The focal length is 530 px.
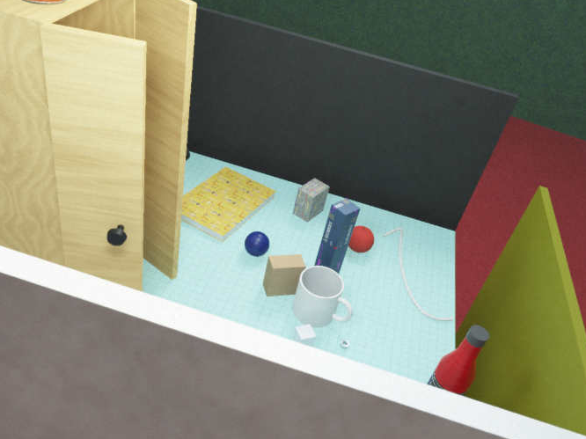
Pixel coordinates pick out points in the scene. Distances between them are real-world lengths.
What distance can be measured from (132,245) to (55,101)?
0.786 feet

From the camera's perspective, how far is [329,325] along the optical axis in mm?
1077

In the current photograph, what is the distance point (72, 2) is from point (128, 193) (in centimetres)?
25.3

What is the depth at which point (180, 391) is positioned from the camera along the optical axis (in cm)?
37.8

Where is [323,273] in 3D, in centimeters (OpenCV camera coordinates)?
(6.2, 11.0, 108.8)

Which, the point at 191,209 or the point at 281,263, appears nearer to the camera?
the point at 281,263

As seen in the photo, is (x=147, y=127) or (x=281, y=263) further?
(x=281, y=263)

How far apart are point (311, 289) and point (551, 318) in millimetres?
471

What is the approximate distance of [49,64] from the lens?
627mm

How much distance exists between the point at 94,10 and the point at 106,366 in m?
0.651

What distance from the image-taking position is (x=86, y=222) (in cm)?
77.4

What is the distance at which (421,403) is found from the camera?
1.080ft

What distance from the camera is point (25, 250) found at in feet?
2.765

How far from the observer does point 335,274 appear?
1074 millimetres

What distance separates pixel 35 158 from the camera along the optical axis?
28.69 inches

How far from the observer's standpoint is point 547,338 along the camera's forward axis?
1004mm

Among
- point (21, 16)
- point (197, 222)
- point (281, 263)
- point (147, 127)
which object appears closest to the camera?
point (21, 16)

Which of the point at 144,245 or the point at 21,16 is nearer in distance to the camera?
the point at 21,16

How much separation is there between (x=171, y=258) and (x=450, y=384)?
0.567 metres

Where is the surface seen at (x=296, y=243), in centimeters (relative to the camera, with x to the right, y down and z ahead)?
(0.9, 5.6, 125.6)

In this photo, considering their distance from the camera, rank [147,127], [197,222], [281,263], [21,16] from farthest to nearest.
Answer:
[197,222] > [281,263] > [147,127] > [21,16]

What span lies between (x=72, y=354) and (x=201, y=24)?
1095 millimetres

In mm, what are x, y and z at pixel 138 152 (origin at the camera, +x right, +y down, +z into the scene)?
(-203, -88, 699)
